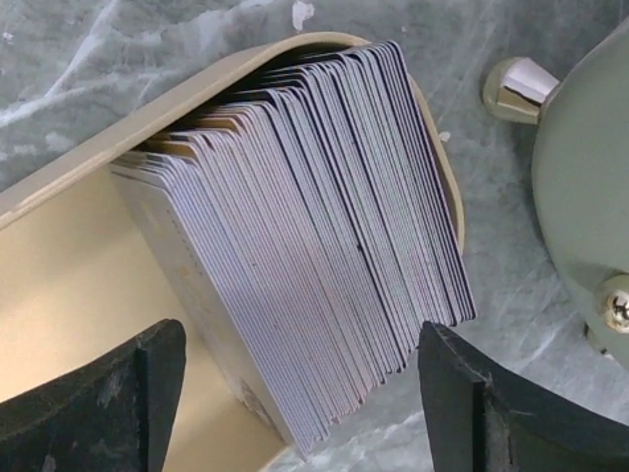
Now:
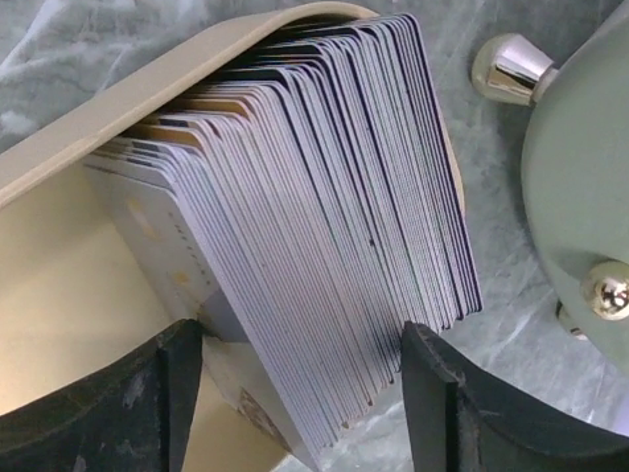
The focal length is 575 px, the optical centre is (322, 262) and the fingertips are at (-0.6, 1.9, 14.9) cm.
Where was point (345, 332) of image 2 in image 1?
[333, 330]
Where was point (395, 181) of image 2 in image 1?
[380, 185]
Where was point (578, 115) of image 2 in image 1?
[576, 132]
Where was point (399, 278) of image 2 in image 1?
[387, 281]
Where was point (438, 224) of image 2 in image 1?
[426, 230]
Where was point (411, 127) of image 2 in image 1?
[395, 137]
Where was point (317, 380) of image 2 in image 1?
[307, 376]
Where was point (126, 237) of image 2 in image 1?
[145, 236]
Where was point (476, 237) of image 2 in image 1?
[492, 252]
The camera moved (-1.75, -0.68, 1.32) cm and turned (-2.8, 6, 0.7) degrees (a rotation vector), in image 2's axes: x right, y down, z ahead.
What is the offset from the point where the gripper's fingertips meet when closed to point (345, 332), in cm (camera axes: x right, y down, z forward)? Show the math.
Match in image 1: (333, 330)
Lens distortion: small
Without the rotation = (333, 330) rotated by (2.8, -6, -0.7) degrees = (273, 302)
Disparity in x = 273 - 345 = -72 px
Pixels from centre = 273 - 322 = -49 px
Depth = (focal length * move right - pixels from centre * move ahead) / disparity = (575 * (-1.75) - (-49) * 1.32) / (-72) = (-1006.25 - (-64.68)) / (-72) = -941.57 / (-72) = 13.1 cm
Right of the camera = (x - centre x) * depth / focal length = (345 - 322) * 13.1 / 575 = 0.5 cm
Down from the camera = (y - centre y) * depth / focal length = (332 - 262) * 13.1 / 575 = 1.6 cm
Offset = (right, down, depth) - fingertips = (0.5, 1.6, 13.1) - (-0.6, 1.9, 14.9) = (1.1, -0.3, -1.8) cm
Between the fingers? maybe
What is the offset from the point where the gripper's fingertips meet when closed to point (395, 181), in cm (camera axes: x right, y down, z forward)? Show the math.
Match in image 1: (380, 185)
Lens distortion: small
Without the rotation = (380, 185) rotated by (2.8, -6, -0.7) degrees = (319, 156)
Disparity in x = 319 - 395 = -76 px
Pixels from centre = 319 - 322 = -3 px
Depth = (focal length * move right - pixels from centre * move ahead) / disparity = (575 * (-1.75) - (-3) * 1.32) / (-76) = (-1006.25 - (-3.96)) / (-76) = -1002.29 / (-76) = 13.2 cm
Right of the camera = (x - centre x) * depth / focal length = (395 - 322) * 13.2 / 575 = 1.7 cm
Down from the camera = (y - centre y) * depth / focal length = (181 - 262) * 13.2 / 575 = -1.9 cm
Offset = (right, down, depth) - fingertips = (1.7, -1.9, 13.2) - (-0.6, 1.9, 14.9) = (2.3, -3.8, -1.7) cm
Between the fingers? no
